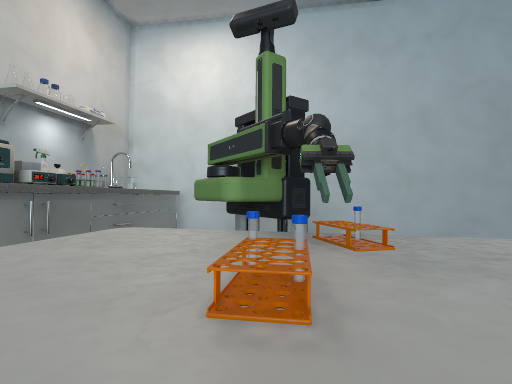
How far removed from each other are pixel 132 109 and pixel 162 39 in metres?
0.81

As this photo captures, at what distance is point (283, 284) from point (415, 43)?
3091mm

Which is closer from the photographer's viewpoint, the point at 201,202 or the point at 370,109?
the point at 370,109

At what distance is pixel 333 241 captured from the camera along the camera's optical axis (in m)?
0.69

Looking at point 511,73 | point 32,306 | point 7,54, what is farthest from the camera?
point 511,73

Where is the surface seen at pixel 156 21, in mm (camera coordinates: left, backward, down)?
(1052, -3110, -1803)

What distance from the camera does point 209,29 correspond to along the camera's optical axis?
3.04 m

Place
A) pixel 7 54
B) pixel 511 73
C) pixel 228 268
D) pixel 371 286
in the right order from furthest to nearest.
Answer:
pixel 511 73 > pixel 7 54 > pixel 371 286 > pixel 228 268

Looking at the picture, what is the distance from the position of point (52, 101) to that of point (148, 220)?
1100mm

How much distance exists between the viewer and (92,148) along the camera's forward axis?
8.717 ft

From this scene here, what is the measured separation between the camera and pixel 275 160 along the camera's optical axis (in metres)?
1.13

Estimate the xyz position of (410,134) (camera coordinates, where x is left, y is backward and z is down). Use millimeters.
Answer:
(-1408, -2681, -524)

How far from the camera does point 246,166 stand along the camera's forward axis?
1478 mm

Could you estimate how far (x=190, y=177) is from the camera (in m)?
3.05

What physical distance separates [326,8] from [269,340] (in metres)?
3.28

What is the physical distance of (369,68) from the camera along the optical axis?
275.4 cm

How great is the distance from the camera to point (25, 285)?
1.186ft

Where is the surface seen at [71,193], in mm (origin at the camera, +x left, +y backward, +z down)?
(1079, -1719, 9)

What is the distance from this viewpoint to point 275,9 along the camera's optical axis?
41.55 inches

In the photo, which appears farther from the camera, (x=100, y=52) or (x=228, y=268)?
(x=100, y=52)

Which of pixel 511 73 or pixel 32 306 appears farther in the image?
pixel 511 73

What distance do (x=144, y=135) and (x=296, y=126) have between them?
2.74 m

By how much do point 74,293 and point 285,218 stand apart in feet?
2.83
